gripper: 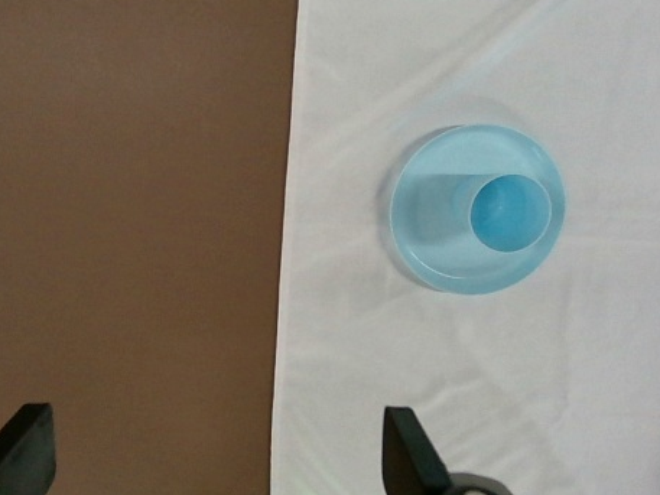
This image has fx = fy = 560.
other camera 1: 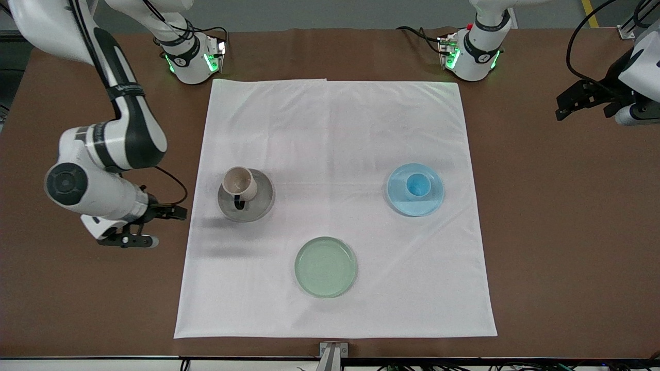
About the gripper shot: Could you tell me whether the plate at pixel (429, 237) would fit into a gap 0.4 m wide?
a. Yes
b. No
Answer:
a
